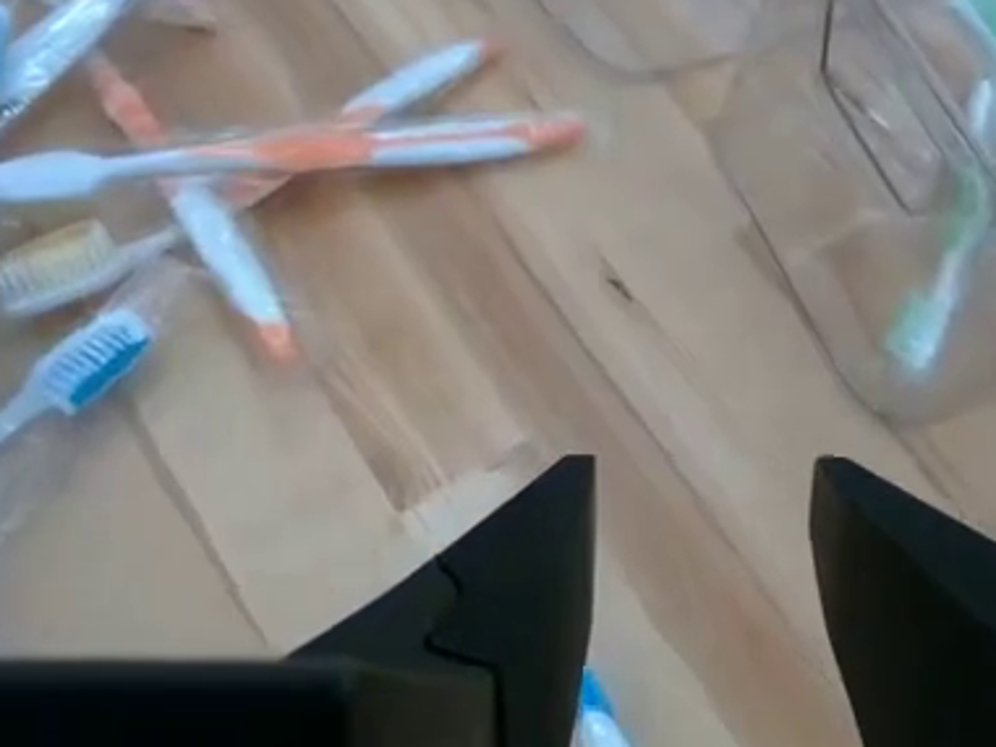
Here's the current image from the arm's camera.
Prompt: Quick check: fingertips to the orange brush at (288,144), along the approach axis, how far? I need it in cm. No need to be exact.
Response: 17cm

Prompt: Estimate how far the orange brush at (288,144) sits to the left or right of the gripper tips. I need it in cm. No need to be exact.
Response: left: 11cm

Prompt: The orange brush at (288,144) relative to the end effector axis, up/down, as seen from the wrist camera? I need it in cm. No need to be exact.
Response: up: 2cm

